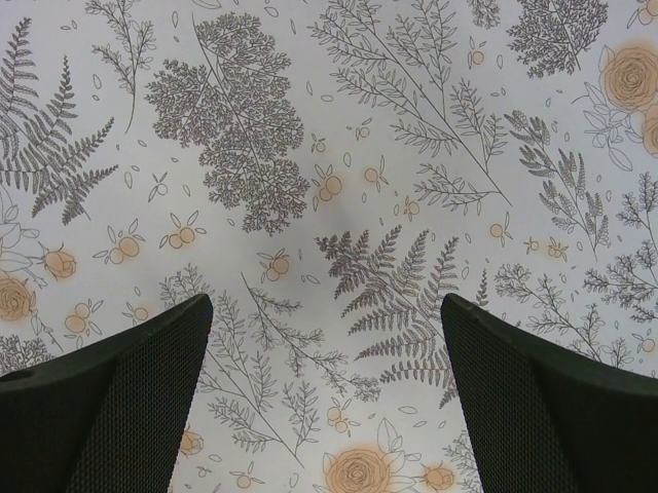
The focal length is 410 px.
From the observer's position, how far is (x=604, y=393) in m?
0.061

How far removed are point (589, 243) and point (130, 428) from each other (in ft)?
0.917

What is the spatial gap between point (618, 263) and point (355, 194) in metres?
0.181

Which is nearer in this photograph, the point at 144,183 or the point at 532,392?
the point at 532,392

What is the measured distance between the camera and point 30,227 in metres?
0.245

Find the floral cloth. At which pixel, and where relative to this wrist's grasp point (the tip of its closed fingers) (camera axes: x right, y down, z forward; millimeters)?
(329,205), offset (1, -47, 103)

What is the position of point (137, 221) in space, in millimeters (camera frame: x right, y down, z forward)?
(-118, -18, 248)

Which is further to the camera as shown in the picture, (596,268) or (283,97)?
(596,268)

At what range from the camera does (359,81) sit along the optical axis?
0.801 feet

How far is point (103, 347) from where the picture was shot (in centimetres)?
9.3

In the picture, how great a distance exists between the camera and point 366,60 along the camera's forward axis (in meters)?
0.243

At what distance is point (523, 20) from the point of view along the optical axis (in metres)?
0.244

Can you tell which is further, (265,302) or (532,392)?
(265,302)

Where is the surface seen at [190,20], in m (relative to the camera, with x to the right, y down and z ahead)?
(-0.082, -0.136, 0.236)

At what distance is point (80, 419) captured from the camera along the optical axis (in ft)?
0.235

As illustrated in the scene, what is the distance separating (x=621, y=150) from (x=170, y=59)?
0.287m

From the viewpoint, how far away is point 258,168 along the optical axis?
24.7 cm

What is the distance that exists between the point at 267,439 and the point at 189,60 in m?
0.244
